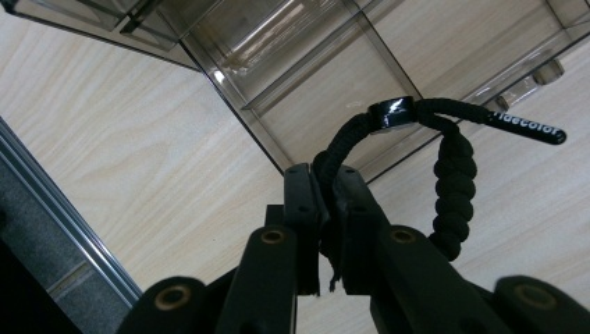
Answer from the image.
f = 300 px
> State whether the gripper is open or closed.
The gripper is closed, or nearly so, with its fingertips together.
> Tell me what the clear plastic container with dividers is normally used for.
It is normally used for storing and sorting small items.
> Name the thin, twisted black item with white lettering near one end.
A black braided cord
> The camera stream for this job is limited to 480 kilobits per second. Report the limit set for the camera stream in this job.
The camera stream is limited to 480 kilobits per second.
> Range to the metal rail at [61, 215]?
0.933 metres.
